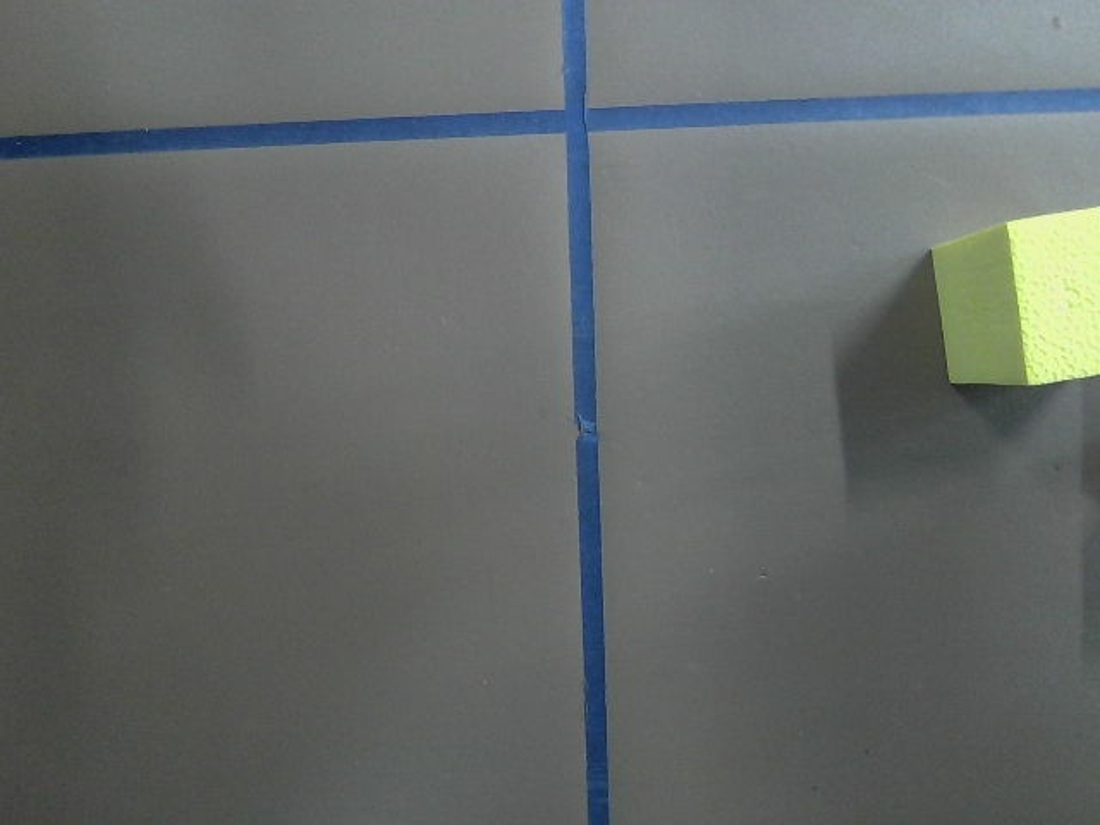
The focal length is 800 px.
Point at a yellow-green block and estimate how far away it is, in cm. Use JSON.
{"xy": [1018, 284], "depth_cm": 28.4}
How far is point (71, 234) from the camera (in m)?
0.35
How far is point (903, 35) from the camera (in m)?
0.34
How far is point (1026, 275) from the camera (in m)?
0.28
